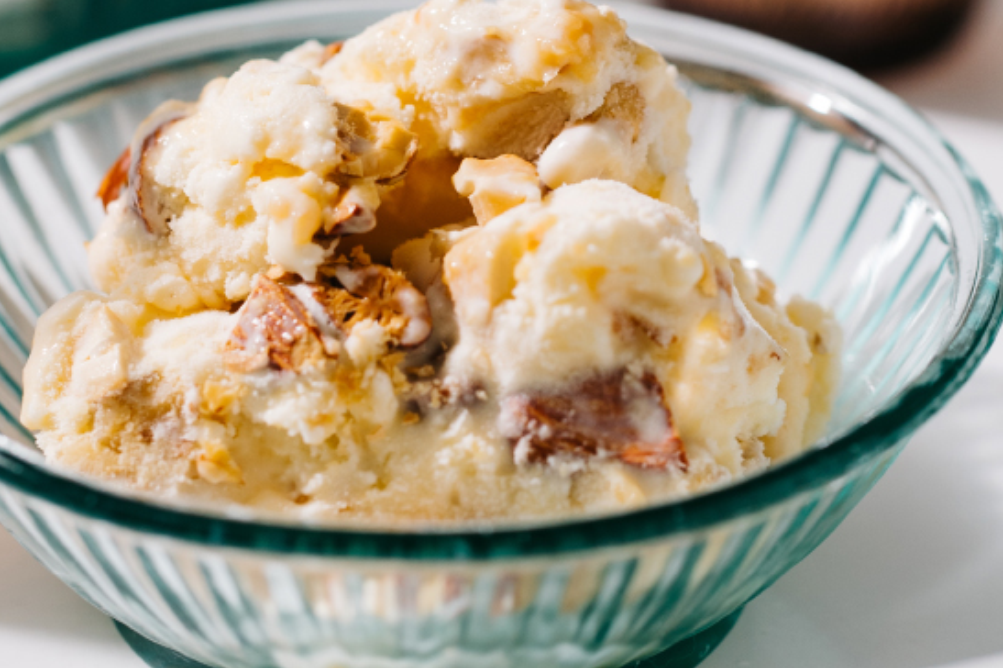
Input: how far away is the vanilla ice cream scoop at (426, 289) from the camera in this shot
[A] 319 millimetres
[B] 524 millimetres
[C] 861 millimetres
[D] 1414 millimetres
Output: A
Input: Give me the direct distance from the vanilla ice cream scoop at (426, 289) to the chopped nut piece at (596, 423). I need it in mm. Roughly is fine.
Output: 26 millimetres
Input: what is distance of the spot at pixel (585, 57) to the camera
[A] 167 millimetres
[B] 320 millimetres
Output: B
Input: What distance separates the chopped nut piece at (596, 423) from the camera?
[A] 212 millimetres
[B] 147 millimetres
[C] 306 millimetres
Output: C
Input: For this image, determine the depth of the spot at pixel (948, 567).
[A] 699 millimetres
[B] 350 millimetres
Output: B
Input: How far into the scene is the spot at pixel (378, 287), counting from the camera?
[A] 639 millimetres
[B] 316 millimetres
Output: B
Input: Tell me how far into the scene the spot at pixel (816, 228) sits, measured from the camera.
[A] 370 millimetres
[B] 199 millimetres
[C] 687 millimetres
[D] 107 millimetres
Output: A
